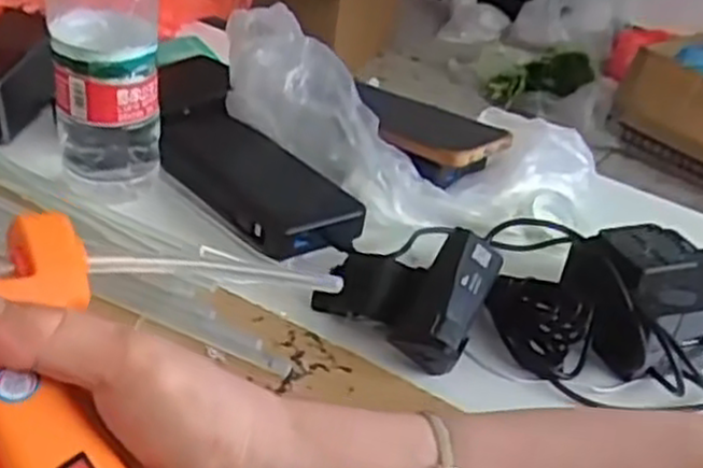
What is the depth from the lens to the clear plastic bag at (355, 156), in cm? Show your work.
Edge pixels: (227, 33), (589, 189)
True size across the view ≈ 26.9 cm
Size in the image = sqrt((589 - 227)^2 + (189 - 33)^2) = 394 px
Focal length ≈ 810 px
Distance = focal length * true size / size in the image = 810 * 26.9 / 394 = 55.3 cm
